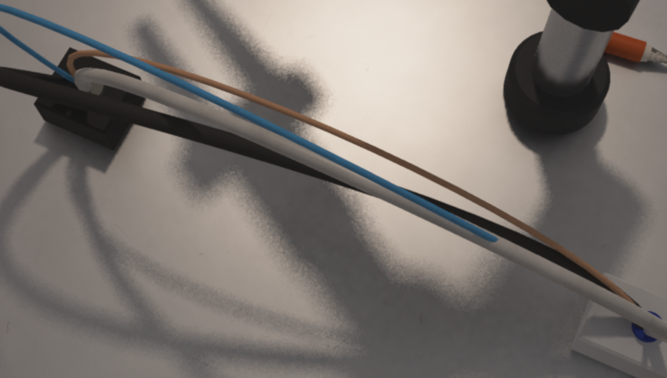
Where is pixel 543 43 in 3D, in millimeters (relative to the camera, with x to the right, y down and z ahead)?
(144, -100, 689)

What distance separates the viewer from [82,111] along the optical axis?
72.4 cm

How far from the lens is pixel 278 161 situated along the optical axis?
0.60 m

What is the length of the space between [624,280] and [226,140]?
0.29 m

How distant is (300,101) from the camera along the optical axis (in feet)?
2.50

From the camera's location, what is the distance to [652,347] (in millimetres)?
658

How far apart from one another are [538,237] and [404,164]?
0.10 metres

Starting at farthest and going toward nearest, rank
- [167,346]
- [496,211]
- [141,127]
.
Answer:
[141,127] > [167,346] > [496,211]

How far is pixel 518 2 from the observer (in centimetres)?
79.3

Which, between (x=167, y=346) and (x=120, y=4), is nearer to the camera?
(x=167, y=346)

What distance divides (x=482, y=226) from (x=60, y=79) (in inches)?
12.42

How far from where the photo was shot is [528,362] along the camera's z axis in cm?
68.6

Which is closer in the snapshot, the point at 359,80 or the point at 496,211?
the point at 496,211

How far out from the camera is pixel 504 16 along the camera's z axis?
2.585 ft

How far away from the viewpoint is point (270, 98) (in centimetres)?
76.3

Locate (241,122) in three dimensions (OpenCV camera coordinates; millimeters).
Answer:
(-52, -37, 561)

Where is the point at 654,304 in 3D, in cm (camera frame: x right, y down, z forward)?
(21.5, 7.7, 66.9)

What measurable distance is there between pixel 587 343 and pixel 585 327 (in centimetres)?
1.1

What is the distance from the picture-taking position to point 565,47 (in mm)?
663

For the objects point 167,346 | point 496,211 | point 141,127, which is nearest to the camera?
point 496,211

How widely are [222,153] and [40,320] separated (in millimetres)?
177

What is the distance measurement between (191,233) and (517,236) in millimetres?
240

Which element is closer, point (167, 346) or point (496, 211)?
point (496, 211)
